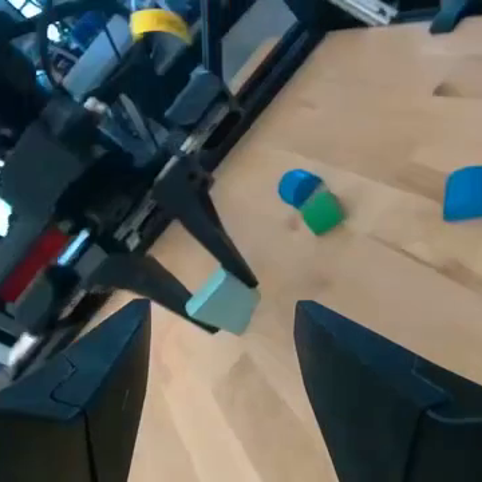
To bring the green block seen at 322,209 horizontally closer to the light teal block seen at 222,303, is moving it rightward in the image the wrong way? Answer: Yes
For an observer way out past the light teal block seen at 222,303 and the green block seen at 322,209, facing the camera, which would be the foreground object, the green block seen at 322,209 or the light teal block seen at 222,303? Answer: The green block
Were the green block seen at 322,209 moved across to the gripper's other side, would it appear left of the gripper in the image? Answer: Yes
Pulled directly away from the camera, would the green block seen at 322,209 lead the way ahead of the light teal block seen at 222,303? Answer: Yes
